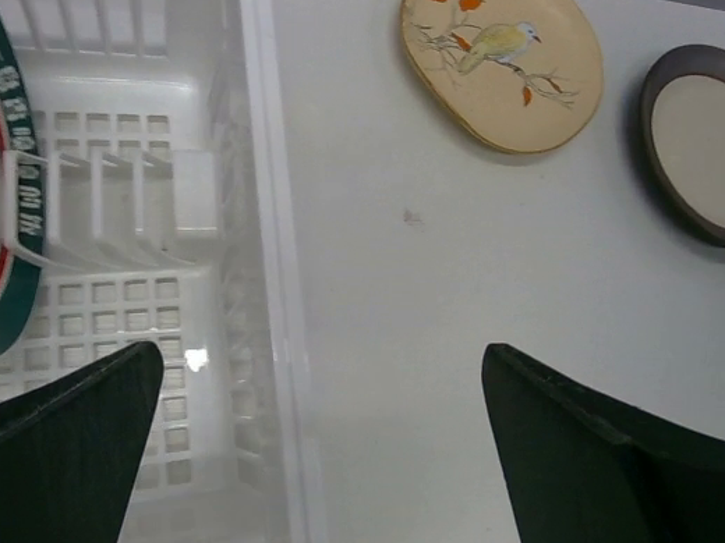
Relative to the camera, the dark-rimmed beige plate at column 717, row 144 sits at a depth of 569 mm.
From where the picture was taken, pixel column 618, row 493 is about 79 mm away.
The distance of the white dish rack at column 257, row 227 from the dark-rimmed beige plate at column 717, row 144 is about 530 mm.
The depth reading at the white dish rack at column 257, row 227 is 254 mm.
